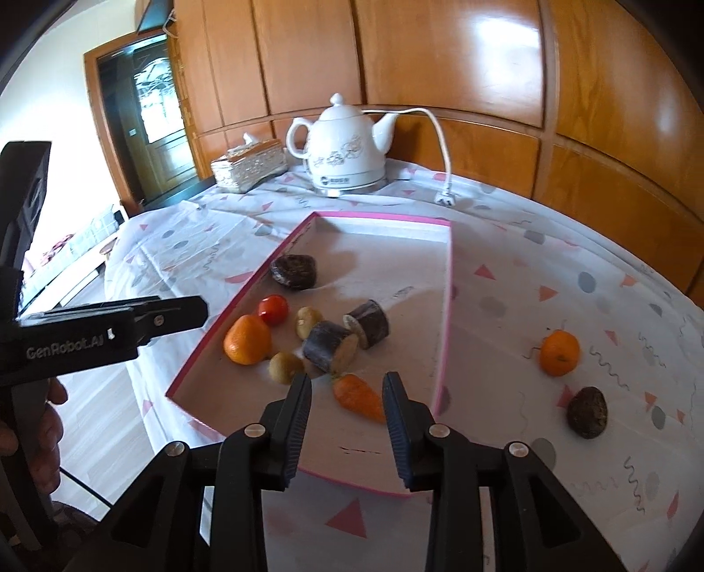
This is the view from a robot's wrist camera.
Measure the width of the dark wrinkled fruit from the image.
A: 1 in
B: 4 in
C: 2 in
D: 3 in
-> C: 2 in
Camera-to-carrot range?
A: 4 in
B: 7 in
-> B: 7 in
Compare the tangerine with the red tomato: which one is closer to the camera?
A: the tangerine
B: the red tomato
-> A: the tangerine
